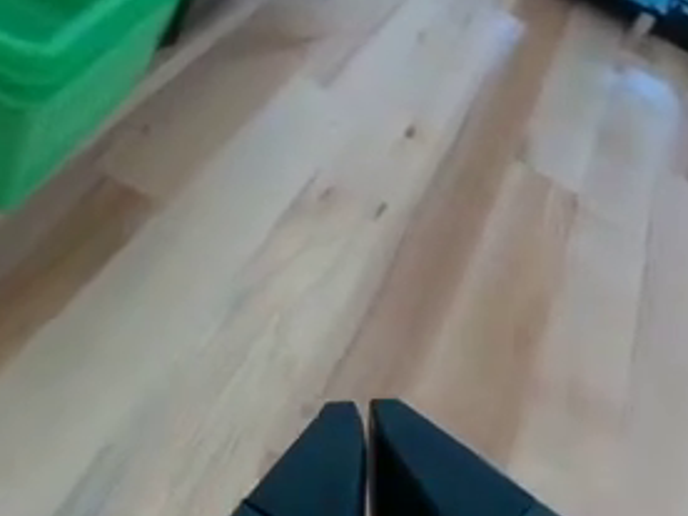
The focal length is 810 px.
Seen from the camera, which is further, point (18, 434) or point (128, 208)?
point (128, 208)

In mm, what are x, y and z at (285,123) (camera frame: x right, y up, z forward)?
(-32, 70, 426)

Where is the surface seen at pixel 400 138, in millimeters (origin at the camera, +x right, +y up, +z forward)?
(30, 66, 453)

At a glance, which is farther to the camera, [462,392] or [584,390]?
[584,390]

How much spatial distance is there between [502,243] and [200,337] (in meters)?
0.180

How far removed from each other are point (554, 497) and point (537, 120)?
28.3cm

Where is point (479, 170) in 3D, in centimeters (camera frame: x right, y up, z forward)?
(7.5, 4.8, 46.0)

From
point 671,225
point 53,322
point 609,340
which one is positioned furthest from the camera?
point 671,225

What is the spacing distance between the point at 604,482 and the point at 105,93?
0.243 m

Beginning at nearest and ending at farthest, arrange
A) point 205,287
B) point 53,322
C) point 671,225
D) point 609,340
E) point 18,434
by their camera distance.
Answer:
1. point 18,434
2. point 53,322
3. point 205,287
4. point 609,340
5. point 671,225

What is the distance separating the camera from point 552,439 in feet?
1.093

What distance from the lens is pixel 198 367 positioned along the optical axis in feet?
0.964

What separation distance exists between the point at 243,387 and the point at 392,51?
11.79 inches

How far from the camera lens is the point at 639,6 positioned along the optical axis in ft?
2.277

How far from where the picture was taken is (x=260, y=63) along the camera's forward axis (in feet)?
1.500

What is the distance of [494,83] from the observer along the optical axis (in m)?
0.544

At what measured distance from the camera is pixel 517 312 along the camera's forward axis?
383 millimetres

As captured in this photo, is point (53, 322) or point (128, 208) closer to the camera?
point (53, 322)

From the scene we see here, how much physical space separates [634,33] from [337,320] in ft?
1.572

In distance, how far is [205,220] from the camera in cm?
35.1

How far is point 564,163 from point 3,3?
0.330 m

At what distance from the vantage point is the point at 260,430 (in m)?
0.285

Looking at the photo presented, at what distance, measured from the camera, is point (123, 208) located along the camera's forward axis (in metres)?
0.338
